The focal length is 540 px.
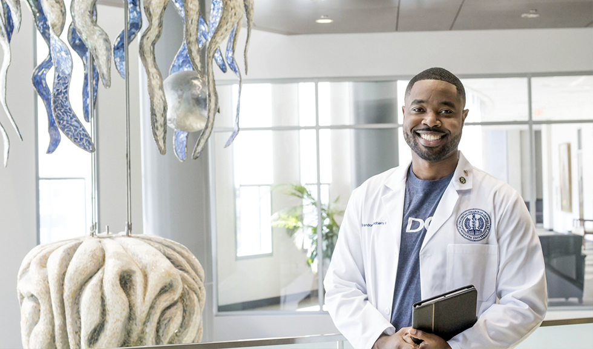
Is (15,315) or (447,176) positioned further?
(15,315)

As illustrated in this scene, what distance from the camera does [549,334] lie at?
5.69 ft

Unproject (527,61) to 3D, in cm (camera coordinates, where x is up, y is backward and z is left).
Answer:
(143, -686, -293)

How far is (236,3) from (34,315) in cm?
107

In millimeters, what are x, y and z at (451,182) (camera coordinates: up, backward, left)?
(-22, -1484, -424)

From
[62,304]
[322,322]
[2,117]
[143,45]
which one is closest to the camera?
[143,45]

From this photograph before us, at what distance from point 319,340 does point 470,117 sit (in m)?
5.79

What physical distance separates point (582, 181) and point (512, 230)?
246 inches

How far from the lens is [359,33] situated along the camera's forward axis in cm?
693

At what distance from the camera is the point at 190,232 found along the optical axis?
5.87 meters

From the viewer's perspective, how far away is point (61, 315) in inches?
61.4

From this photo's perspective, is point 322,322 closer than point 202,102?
No

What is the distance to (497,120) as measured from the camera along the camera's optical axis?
690 cm

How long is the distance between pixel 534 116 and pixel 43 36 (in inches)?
257

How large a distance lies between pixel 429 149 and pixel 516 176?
19.8ft

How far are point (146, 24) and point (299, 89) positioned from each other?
2.10 meters

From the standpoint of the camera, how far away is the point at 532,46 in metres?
6.86

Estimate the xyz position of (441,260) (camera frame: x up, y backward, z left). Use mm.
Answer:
(-226, -1430, -383)

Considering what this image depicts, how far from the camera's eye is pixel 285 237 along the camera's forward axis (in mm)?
7168

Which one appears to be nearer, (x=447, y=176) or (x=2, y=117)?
(x=447, y=176)

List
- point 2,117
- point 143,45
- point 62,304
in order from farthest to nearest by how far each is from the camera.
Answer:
1. point 2,117
2. point 62,304
3. point 143,45

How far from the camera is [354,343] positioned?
144cm

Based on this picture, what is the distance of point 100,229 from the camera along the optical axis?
6418mm
